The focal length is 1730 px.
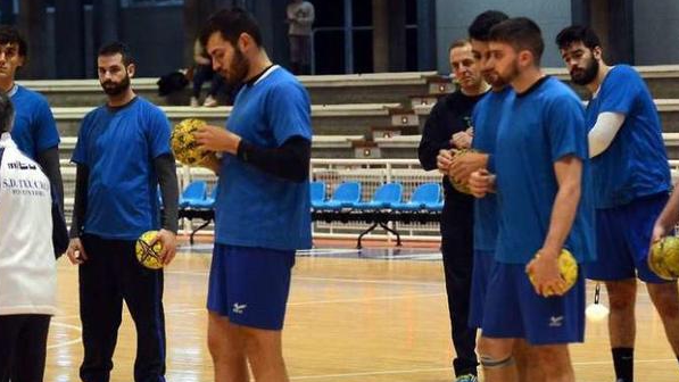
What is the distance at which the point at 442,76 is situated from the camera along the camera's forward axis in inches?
1116

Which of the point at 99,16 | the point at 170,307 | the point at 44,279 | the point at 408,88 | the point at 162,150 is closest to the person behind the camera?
the point at 44,279

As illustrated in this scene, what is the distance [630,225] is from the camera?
31.9ft

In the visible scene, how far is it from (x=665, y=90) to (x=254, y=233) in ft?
61.5

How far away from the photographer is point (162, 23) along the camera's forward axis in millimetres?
38891

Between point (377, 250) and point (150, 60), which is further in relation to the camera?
point (150, 60)

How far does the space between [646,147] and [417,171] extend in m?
14.2

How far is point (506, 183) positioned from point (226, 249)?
4.07 feet

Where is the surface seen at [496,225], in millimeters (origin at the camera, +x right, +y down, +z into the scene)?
(723, 160, 7967)

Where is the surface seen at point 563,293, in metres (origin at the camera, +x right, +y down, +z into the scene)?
(0.92, 0.42, 7.11)

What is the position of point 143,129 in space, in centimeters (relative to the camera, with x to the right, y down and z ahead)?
(-110, -35, 970)

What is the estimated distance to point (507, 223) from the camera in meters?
7.38

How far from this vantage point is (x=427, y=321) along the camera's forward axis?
48.8ft

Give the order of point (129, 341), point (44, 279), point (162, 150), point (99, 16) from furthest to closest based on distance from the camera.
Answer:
point (99, 16) > point (129, 341) > point (162, 150) > point (44, 279)

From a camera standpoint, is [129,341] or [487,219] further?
[129,341]

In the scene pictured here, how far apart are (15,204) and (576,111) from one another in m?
2.36

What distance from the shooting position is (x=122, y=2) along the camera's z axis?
39.4 m

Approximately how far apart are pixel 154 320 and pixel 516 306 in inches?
118

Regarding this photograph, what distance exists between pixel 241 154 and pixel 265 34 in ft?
89.2

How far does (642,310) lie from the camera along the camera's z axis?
613 inches

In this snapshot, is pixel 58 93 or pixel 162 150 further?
pixel 58 93

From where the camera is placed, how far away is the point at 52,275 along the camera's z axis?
7.25 m

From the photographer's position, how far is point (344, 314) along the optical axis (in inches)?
612
